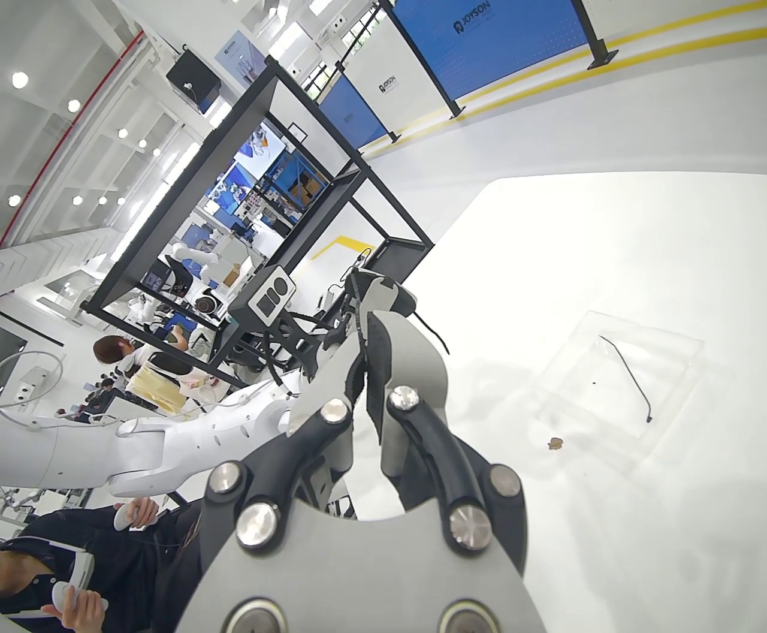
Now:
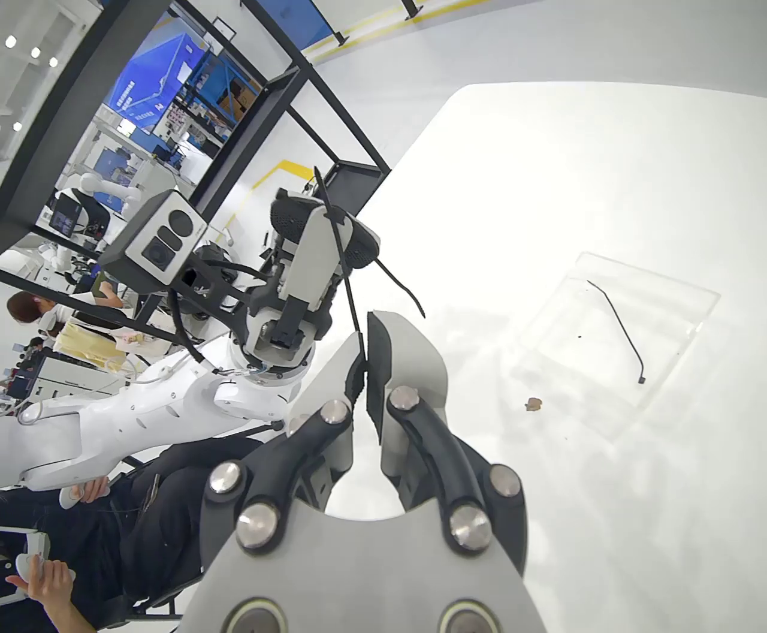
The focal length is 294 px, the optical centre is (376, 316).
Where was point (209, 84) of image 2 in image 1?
[283, 175]
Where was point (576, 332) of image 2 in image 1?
[590, 379]
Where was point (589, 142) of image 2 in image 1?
[598, 222]
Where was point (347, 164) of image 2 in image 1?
[396, 240]
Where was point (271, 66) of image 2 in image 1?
[334, 162]
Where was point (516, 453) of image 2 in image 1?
[540, 487]
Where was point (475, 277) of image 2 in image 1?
[503, 333]
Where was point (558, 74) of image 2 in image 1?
[589, 158]
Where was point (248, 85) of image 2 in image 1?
[315, 176]
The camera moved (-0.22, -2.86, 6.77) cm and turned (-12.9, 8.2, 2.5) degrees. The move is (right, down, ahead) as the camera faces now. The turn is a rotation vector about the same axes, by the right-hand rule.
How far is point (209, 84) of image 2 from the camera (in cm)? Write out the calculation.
In image 1: (283, 175)
Lens distortion: too large to triangulate
Depth ≈ 274.7 cm
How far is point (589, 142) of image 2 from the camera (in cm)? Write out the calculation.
In image 1: (598, 222)
Lens distortion: too large to triangulate
Depth ≈ 30.7 cm
